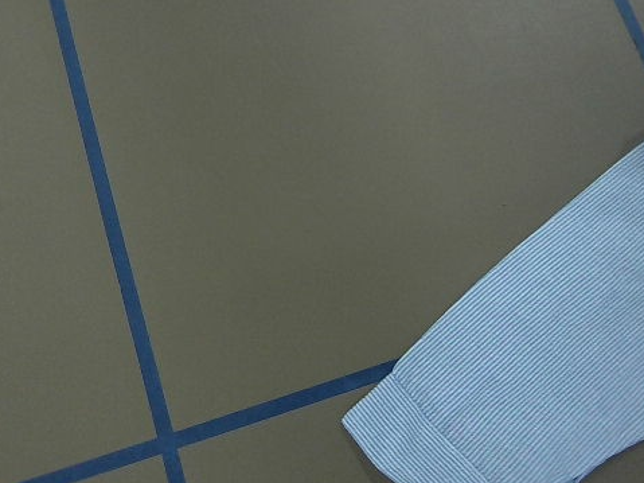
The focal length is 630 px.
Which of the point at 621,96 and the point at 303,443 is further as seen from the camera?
the point at 621,96

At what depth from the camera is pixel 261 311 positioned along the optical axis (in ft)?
1.332

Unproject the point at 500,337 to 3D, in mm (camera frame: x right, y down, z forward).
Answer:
(115, 61, 407)

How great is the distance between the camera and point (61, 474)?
14.98 inches

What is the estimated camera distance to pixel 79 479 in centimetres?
38.0

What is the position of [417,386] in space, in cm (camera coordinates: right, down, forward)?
(6.0, 9.2, 39.9)

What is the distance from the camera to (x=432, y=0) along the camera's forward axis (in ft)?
1.500

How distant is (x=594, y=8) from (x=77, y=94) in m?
0.382

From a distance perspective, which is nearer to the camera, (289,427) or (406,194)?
(289,427)

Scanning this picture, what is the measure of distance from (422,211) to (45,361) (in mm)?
262

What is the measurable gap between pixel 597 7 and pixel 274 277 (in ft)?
1.028

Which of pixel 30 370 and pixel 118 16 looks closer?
pixel 30 370

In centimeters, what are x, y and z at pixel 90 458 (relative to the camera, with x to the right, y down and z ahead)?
(-14.1, 13.2, 38.3)

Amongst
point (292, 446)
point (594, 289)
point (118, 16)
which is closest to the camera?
point (292, 446)

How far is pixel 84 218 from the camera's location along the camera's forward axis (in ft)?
1.354

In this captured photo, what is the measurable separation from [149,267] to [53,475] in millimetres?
137

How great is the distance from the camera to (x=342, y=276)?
41.3 centimetres

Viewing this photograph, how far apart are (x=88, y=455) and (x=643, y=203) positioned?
0.399 meters

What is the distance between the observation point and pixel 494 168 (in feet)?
1.421

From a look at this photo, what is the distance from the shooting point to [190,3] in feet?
1.468

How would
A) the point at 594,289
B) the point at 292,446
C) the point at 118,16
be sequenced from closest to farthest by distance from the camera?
the point at 292,446, the point at 594,289, the point at 118,16

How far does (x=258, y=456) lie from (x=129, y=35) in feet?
0.985

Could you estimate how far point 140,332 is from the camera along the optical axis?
1.311 ft
